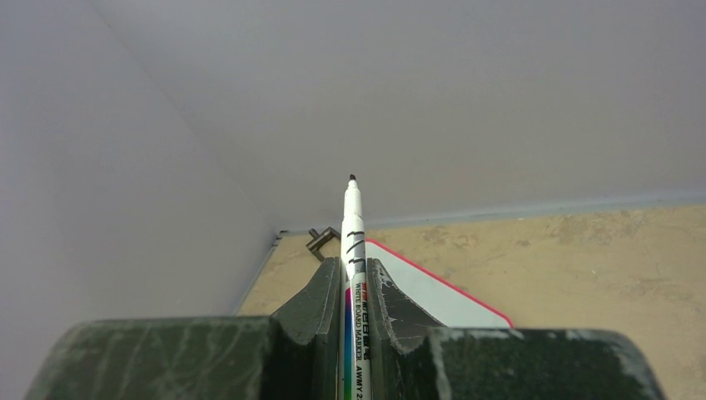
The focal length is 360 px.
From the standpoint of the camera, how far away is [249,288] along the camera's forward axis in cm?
107.0

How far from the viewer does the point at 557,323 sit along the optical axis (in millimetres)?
589

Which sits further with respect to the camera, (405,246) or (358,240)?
(405,246)

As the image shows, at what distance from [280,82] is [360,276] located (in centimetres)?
73.3

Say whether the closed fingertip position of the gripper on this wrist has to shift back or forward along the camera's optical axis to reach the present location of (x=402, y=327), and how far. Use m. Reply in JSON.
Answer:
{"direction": "back", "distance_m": 0.114}

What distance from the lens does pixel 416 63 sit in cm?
65.0

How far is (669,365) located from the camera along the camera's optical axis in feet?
1.593

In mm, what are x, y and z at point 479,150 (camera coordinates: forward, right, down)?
(733, 242, -111)

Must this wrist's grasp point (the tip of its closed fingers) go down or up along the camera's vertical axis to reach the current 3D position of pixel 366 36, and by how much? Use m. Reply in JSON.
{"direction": "up", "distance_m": 0.328}

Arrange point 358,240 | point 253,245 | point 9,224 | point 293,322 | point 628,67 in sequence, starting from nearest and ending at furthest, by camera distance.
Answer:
point 293,322 < point 358,240 < point 628,67 < point 9,224 < point 253,245

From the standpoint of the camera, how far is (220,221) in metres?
1.025

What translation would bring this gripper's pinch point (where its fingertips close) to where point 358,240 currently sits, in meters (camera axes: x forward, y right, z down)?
(0.000, 0.001, -0.012)

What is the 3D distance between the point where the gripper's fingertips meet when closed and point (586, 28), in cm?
58.6

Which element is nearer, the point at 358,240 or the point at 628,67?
the point at 358,240

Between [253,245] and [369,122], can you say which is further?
[253,245]

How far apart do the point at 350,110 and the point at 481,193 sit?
1.127ft

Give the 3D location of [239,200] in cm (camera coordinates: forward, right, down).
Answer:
(109.1, -36.4, -1.4)

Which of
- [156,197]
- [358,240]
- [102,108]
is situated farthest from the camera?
[156,197]

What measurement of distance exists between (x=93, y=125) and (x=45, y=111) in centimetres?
8.3

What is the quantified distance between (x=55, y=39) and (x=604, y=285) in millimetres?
1137

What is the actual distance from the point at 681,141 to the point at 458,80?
384 millimetres

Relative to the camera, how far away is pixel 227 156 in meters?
1.003

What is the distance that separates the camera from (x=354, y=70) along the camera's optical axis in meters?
0.699

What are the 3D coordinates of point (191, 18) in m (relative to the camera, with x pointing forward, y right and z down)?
(0.734, -0.346, -0.382)

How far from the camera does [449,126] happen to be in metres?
0.719

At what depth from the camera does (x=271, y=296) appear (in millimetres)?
953

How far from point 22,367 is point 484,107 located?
95.5 cm
